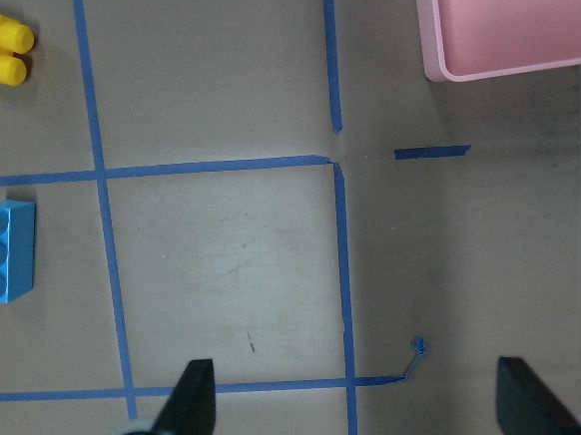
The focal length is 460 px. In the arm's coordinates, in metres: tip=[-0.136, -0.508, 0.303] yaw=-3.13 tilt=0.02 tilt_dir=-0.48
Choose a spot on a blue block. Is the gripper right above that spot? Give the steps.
Blue block: at (16, 215)
Going straight down, the gripper lands at: (342, 222)
Offset right in the image ≈ -0.315 m
Offset up in the image ≈ 0.016 m
Image right, in the arm's axes = (cos(yaw), sin(yaw)) = (cos(-3.13), sin(-3.13)) = (-1.000, -0.012)
Image up, in the arm's axes = (-sin(yaw), cos(yaw)) = (0.012, -1.000)
Move = offset right × image right + offset up × image up = -0.315 × (-1.000, -0.012) + 0.016 × (0.012, -1.000) = (0.315, -0.012) m
Target = tip + move = (-0.136, -0.508) + (0.315, -0.012) = (0.179, -0.520) m
Distance to move = √(0.315² + (-0.012)²) = 0.315 m
Lined up (within 0.02 m)? 0.315 ≥ 0.02, so no
